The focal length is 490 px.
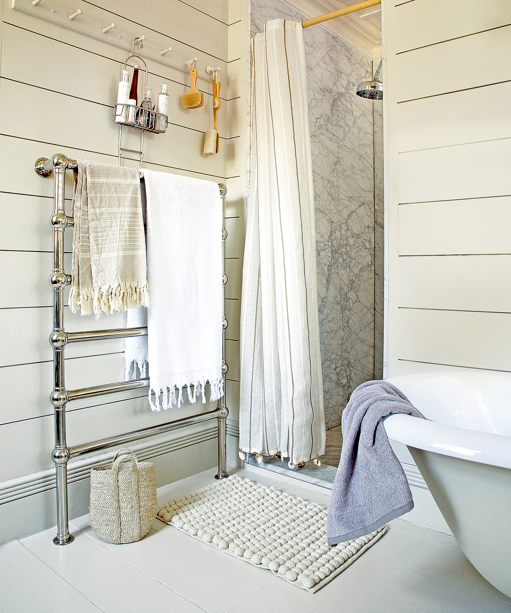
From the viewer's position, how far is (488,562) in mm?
1133

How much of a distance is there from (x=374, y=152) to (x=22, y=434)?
279 cm

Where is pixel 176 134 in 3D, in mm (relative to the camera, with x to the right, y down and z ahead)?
(-334, -732, 2070)

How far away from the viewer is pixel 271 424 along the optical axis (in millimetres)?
2090

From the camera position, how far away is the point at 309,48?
108 inches

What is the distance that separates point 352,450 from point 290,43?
1.75 m

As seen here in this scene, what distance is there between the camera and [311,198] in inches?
82.9

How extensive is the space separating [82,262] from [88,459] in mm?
741

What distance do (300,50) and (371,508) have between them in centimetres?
185

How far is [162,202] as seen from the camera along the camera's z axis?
1791 millimetres

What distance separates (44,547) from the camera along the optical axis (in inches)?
61.1

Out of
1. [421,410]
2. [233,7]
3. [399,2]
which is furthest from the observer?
[233,7]

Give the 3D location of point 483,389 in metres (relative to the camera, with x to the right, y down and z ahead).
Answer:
(0.68, 0.25, 1.45)

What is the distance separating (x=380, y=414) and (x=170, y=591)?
0.81m

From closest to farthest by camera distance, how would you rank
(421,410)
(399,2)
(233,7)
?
(421,410), (399,2), (233,7)

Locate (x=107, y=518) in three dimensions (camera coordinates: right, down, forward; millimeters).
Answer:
(-478, 682, 1568)

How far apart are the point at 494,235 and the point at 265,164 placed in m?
0.96

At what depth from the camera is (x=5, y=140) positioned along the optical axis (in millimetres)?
1545

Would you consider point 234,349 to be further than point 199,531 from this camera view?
Yes

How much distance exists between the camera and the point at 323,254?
111 inches

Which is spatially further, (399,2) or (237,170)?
(237,170)

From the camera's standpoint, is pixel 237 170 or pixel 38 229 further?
pixel 237 170

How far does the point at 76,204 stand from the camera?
5.16 ft
